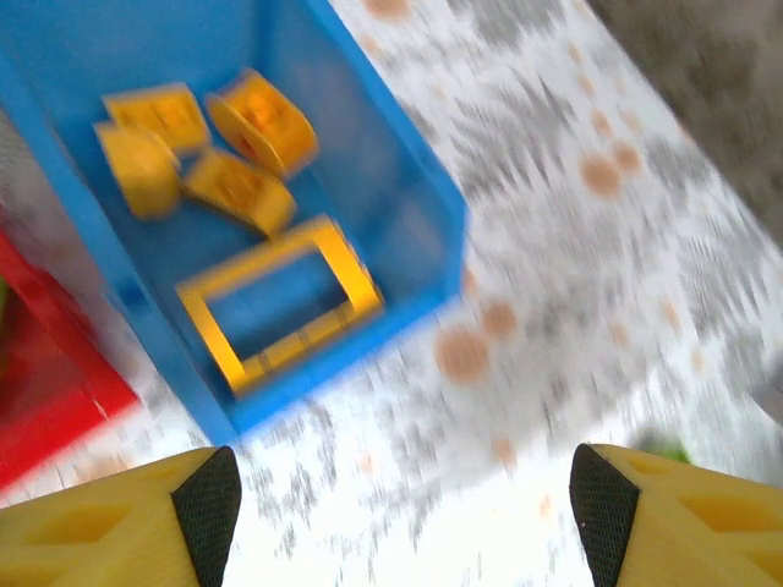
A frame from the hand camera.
Distance from the claw tips to the orange lego at (222, 180) is estimated at 24 centimetres.
The sideways correction needed to align the end effector with the blue bin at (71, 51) is 17 centimetres left.
